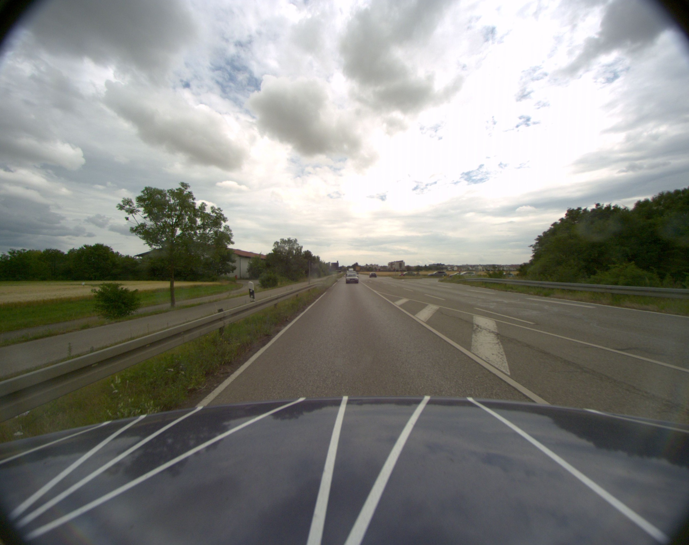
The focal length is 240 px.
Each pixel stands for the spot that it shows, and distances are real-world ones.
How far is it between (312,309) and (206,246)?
24.2ft

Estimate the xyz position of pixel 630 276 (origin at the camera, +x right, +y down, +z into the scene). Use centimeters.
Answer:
(1314, 5, 1117)

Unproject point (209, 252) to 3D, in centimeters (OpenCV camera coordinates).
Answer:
(-794, -134, 1403)

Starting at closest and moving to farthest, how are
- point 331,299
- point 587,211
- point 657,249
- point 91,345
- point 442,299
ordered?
point 91,345 → point 442,299 → point 331,299 → point 657,249 → point 587,211

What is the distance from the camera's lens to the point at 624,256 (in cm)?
1848

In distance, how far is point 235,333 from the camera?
6.27 metres

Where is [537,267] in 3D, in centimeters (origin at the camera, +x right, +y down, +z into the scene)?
(1649, -64, 2079)

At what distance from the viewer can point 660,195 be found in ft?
77.2

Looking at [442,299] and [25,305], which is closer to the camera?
[442,299]

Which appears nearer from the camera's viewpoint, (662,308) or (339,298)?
(662,308)

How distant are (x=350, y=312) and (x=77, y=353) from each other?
307 inches

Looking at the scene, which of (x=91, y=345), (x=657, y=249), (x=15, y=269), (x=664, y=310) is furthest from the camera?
(x=15, y=269)

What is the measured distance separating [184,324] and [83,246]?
62.2 meters

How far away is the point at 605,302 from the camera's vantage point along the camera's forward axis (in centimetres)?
966

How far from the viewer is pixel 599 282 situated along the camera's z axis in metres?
12.4

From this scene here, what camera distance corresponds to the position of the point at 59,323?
40.2 ft

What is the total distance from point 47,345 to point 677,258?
33.7m

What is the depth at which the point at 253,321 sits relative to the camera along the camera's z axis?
8.01 m

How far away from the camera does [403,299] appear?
14.0m

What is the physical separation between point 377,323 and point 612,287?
12.4 metres

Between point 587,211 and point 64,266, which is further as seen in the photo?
point 64,266

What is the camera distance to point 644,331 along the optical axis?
5.89 metres

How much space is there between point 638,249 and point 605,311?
15364 millimetres
